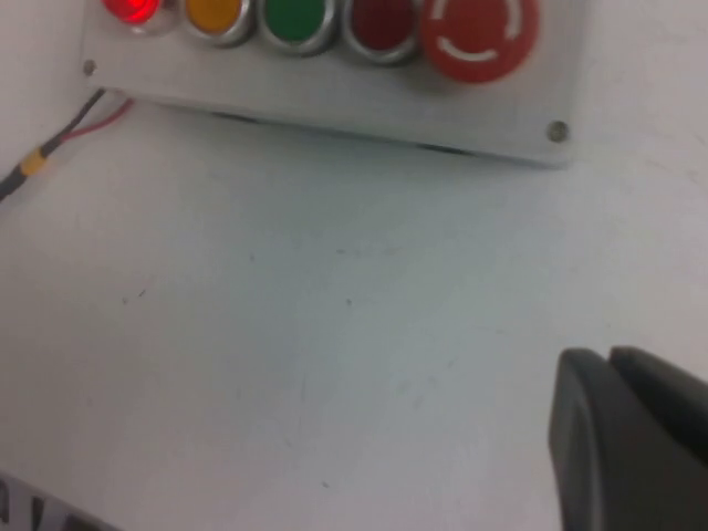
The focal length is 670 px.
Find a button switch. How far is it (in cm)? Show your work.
Pixel: (478, 41)
Edges: (423, 41), (535, 41)
Size in the image = 535 - 423 = 112 px
Physical size ~ 3.6 cm
Distance = focal length * physical size / size in the image = 670 * 3.6 / 112 = 21.5 cm
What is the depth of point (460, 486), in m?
0.310
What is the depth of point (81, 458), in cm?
37.6
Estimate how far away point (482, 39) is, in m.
0.218
